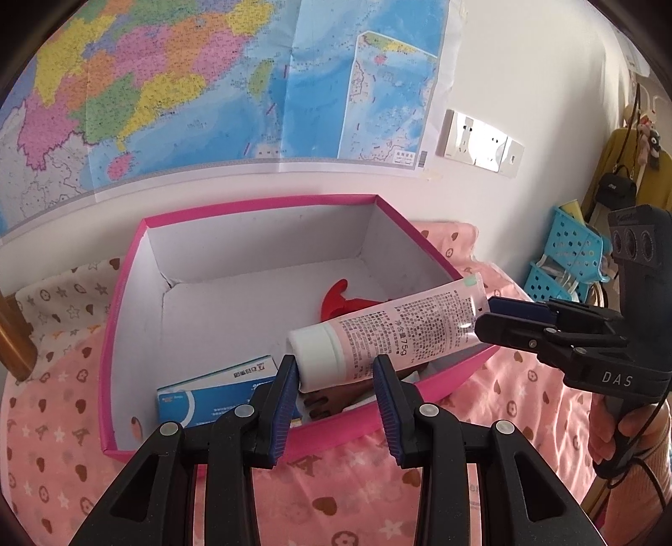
Tell me the width of the pink tube in the real world.
[A] 6.2 cm
[B] 3.9 cm
[B]
What would you say the width of the white cap is (centimetres)?
1.9 cm.
wondering how long the white cap is
[A] 3.1 cm
[B] 6.0 cm
[A]
How far does the camera sit from the pink patterned cloth near [344, 495]?
[A] 7.7 cm
[B] 11.3 cm
[C] 16.6 cm
[D] 24.4 cm
[C]
